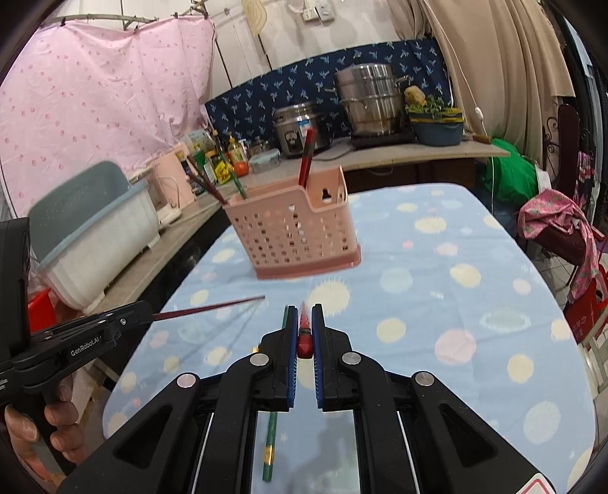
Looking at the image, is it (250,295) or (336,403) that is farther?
(250,295)

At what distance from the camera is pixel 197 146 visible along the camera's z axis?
1.031 m

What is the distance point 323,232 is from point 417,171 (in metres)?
0.694

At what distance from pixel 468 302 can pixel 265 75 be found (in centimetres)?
141.8

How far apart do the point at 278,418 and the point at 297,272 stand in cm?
23.6

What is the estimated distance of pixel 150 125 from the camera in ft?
2.638

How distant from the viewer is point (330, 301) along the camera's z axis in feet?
1.055

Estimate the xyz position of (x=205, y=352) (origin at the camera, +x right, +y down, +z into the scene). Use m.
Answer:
(-0.148, 0.143, 0.305)

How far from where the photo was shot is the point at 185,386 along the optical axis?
60mm

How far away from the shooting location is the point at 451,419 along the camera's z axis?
0.048m

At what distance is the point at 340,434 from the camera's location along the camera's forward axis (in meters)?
0.172

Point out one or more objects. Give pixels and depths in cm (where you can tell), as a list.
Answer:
- basket (292, 231): 34.6 cm
- green chopstick (272, 436): 18.3 cm
- maroon chopstick (209, 307)

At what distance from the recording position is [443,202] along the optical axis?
44.7 cm

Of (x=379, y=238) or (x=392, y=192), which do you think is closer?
(x=379, y=238)

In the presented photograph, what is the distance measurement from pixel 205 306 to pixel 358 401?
1.247 feet

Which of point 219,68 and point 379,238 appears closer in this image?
point 379,238

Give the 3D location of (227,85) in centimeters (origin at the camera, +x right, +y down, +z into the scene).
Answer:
(-50.8, -110.4, 117.8)

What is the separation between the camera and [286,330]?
101 millimetres
